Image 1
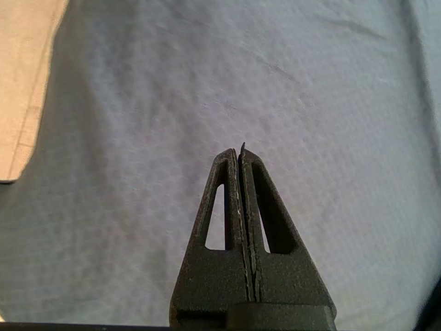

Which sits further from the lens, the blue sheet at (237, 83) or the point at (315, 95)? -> The point at (315, 95)
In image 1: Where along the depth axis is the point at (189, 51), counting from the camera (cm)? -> Around 18.0 cm
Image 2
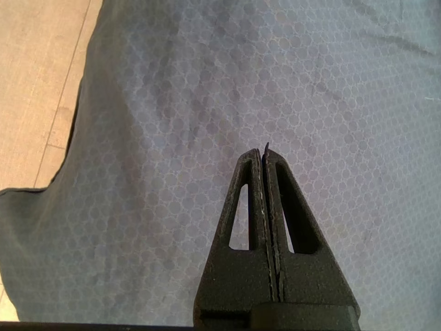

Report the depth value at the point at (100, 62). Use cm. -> Around 20.0 cm
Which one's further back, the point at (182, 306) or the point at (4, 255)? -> The point at (4, 255)
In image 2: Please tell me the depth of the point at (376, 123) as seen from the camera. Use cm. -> Around 21.5 cm
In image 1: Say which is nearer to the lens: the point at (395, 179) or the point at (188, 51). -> The point at (188, 51)
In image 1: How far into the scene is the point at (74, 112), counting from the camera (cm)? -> Around 18.7 cm
